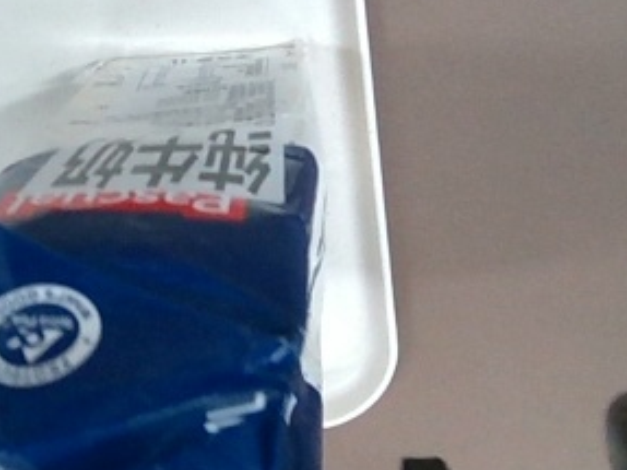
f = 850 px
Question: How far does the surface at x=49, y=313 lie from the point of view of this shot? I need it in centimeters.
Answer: 12 cm

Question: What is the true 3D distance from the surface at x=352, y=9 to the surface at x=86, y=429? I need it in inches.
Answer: 8 in

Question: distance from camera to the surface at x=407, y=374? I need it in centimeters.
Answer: 35 cm

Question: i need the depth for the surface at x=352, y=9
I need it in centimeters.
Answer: 28 cm

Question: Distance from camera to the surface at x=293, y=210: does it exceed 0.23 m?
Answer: No

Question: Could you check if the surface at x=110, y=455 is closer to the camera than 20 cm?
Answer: Yes

